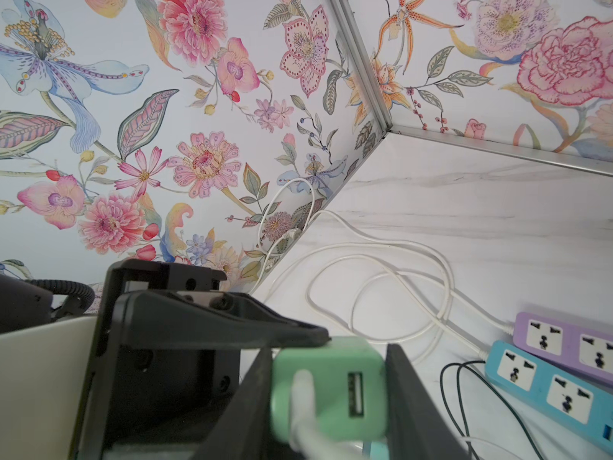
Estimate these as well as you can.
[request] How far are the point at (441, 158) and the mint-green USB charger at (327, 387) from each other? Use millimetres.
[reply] 634
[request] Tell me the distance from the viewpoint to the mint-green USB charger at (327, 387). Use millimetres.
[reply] 84
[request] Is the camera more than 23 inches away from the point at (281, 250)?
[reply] Yes.
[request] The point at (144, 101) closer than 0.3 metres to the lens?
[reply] No.
